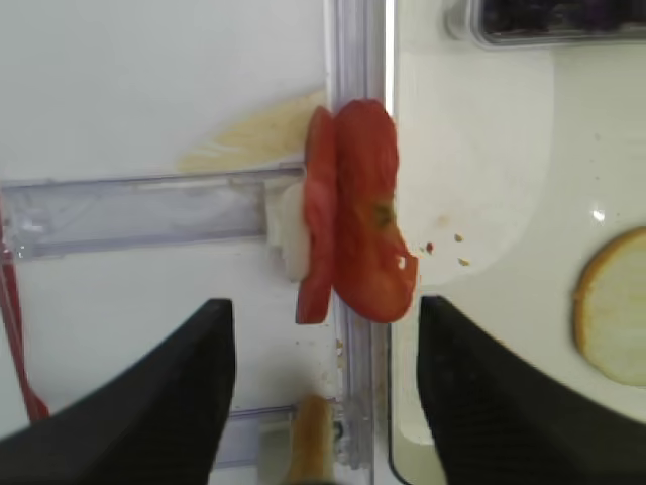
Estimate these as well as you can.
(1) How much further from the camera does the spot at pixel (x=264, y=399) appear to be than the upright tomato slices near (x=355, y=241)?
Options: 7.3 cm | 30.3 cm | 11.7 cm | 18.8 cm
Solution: 7.3 cm
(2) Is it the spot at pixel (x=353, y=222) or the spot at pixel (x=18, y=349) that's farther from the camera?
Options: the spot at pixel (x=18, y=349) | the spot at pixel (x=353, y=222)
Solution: the spot at pixel (x=18, y=349)
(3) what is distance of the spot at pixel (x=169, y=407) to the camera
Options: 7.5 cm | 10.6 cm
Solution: 7.5 cm
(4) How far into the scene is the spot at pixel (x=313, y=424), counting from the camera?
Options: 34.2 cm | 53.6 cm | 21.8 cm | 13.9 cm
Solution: 21.8 cm
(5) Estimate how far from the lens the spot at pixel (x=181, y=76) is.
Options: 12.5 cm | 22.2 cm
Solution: 22.2 cm
